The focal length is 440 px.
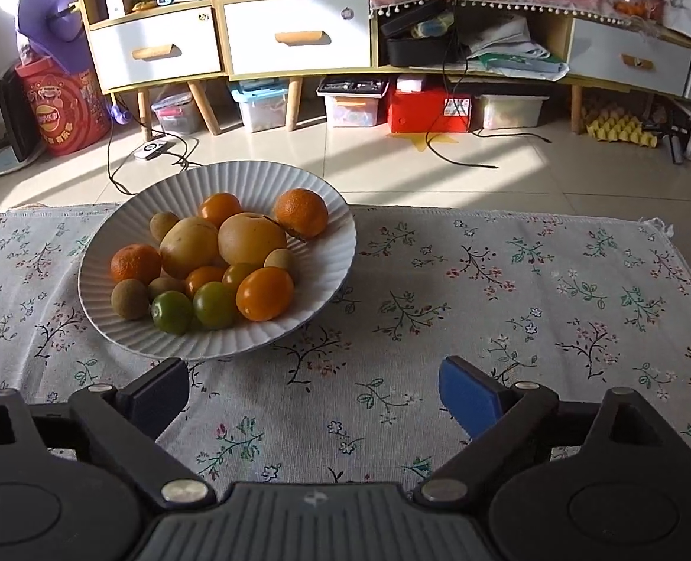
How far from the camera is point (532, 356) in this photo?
274mm

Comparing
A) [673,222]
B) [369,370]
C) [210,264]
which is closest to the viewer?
[369,370]

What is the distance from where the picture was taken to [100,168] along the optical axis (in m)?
1.095

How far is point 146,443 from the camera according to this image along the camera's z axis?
0.212 feet

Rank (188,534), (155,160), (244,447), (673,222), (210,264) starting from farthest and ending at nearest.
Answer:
(155,160) → (673,222) → (210,264) → (244,447) → (188,534)

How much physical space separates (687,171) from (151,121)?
1.694m

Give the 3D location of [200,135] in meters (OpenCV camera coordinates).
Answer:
(-0.423, -0.424, 1.191)

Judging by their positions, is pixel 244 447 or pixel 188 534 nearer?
pixel 188 534

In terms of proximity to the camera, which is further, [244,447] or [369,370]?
[369,370]

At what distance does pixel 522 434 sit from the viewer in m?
0.073

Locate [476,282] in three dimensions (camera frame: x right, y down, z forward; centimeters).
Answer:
(10.0, 0.2, 32.4)

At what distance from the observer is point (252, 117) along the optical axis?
45.71 inches

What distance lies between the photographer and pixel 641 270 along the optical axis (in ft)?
1.084

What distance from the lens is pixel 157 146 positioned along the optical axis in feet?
3.736

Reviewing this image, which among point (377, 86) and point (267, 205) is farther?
point (377, 86)

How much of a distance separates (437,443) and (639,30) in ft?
4.151

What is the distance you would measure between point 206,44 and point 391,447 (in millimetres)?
1073

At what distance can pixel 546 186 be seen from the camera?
984mm

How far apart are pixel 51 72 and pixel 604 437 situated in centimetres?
146.3

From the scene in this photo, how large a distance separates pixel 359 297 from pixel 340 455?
0.395ft

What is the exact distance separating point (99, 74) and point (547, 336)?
4.048ft

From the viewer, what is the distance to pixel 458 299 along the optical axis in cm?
31.3

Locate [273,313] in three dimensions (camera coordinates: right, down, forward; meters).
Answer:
(-0.043, 0.020, 0.261)
